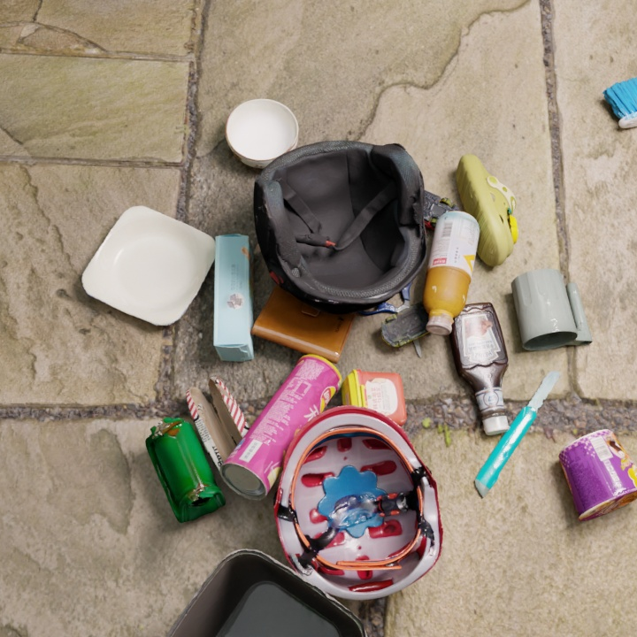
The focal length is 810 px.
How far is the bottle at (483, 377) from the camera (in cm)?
120.1
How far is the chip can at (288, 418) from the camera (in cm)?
109.6
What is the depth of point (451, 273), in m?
1.162
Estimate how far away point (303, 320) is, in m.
1.176
